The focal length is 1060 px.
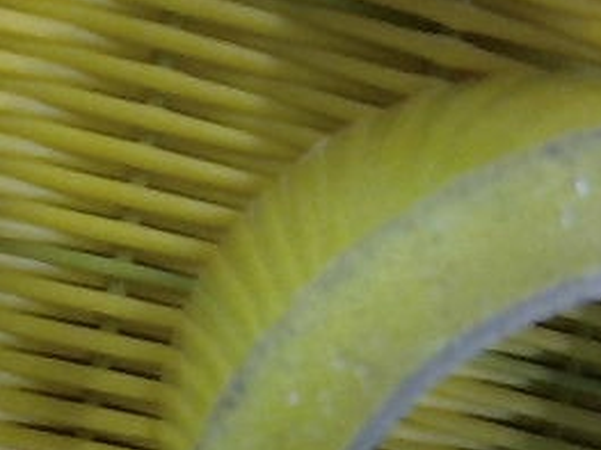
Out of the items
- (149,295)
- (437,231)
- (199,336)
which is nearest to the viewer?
(437,231)

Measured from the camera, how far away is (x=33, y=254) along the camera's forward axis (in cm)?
15.5

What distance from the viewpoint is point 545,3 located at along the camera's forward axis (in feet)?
0.513

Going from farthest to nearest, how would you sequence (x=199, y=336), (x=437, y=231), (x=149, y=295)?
1. (x=149, y=295)
2. (x=199, y=336)
3. (x=437, y=231)

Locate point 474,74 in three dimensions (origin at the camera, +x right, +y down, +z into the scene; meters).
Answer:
(0.025, -0.022, 0.157)

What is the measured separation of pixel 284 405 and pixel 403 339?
0.54 inches

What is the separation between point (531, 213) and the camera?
107mm

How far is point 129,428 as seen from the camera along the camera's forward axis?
0.532 feet

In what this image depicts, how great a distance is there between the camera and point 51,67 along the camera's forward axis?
5.85 inches

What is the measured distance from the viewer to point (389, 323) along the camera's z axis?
0.353ft

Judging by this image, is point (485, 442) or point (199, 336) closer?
point (199, 336)

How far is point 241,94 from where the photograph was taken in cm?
15.3

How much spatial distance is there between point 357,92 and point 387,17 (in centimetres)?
1.1

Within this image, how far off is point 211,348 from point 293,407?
23 millimetres

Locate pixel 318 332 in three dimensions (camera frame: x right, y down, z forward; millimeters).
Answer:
(2, 11, 107)

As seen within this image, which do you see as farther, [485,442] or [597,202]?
[485,442]

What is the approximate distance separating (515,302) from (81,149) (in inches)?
2.78

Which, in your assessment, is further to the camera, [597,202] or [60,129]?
[60,129]

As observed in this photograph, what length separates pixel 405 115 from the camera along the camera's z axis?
14.5 centimetres

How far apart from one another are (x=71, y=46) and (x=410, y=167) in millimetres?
57

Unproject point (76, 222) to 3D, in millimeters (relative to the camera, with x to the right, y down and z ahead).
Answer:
(-33, 0, 154)

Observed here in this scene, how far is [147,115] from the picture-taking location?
152mm

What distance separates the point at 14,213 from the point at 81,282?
0.014 m
